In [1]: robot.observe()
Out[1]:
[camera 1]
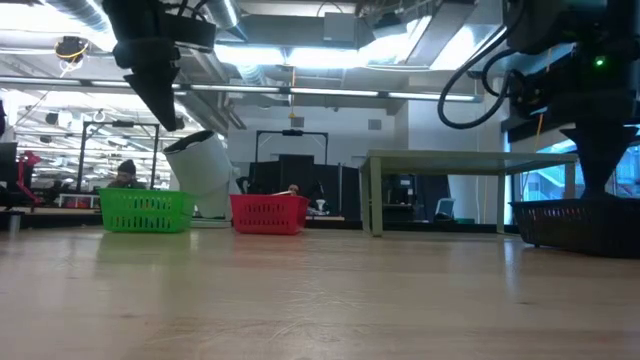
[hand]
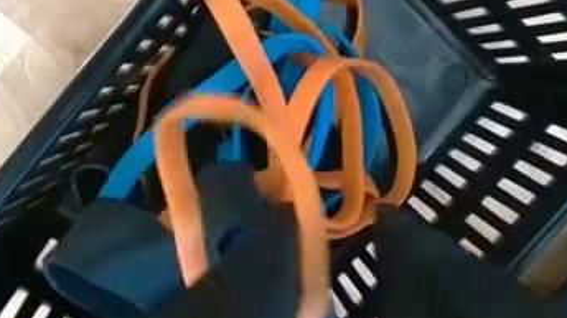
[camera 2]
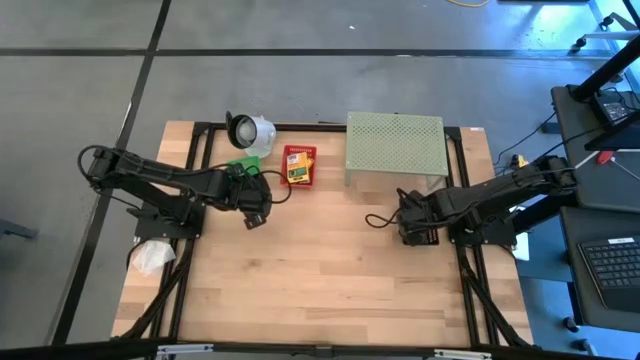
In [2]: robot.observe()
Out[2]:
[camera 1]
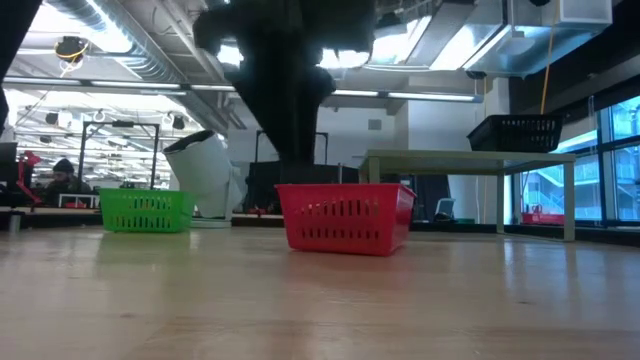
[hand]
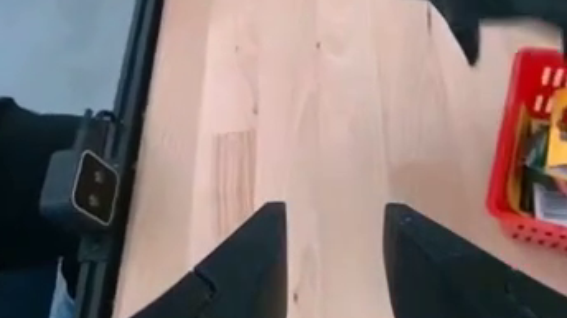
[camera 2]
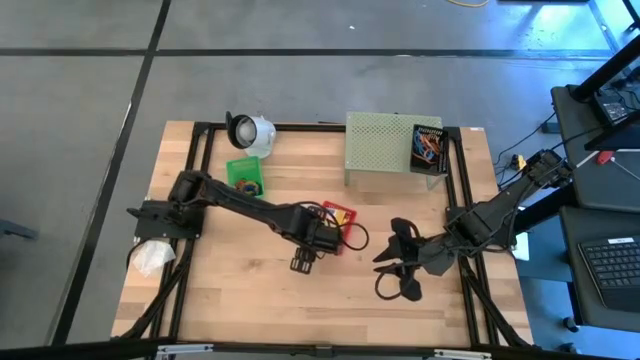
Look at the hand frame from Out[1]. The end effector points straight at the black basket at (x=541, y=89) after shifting 65 mm right and 12 mm up.
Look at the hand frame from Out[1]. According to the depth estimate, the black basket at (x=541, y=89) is 162 mm from the camera.
